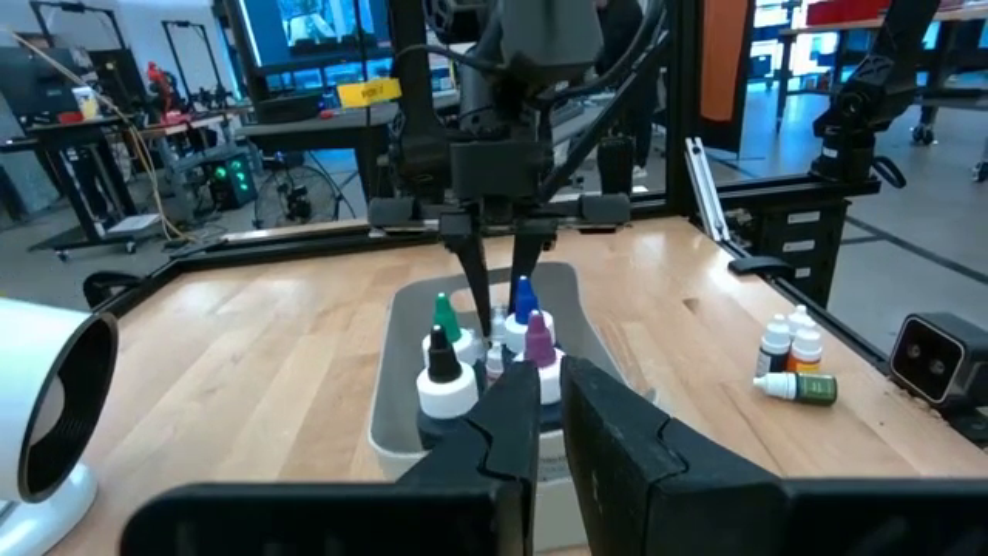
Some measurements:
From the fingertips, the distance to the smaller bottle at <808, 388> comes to 298 millimeters.
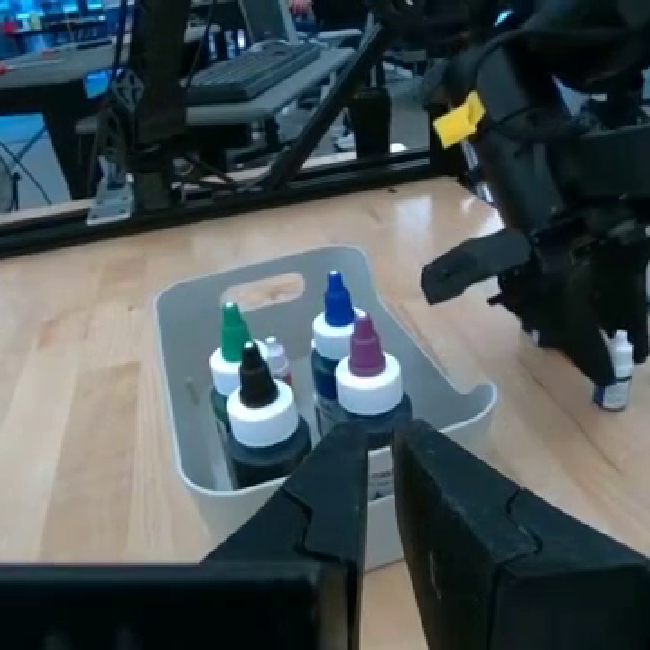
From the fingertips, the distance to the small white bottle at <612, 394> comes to 284 millimeters.
